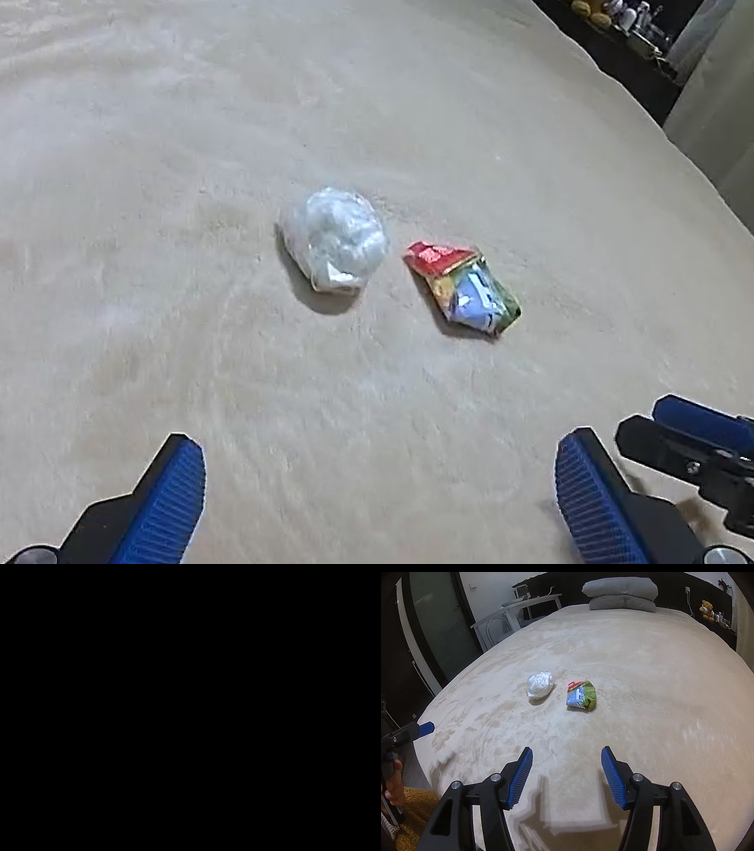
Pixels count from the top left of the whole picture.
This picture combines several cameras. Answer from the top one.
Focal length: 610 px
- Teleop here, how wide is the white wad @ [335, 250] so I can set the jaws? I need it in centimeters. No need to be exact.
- 5 cm.
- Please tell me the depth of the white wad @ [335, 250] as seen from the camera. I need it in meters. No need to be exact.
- 0.30 m.
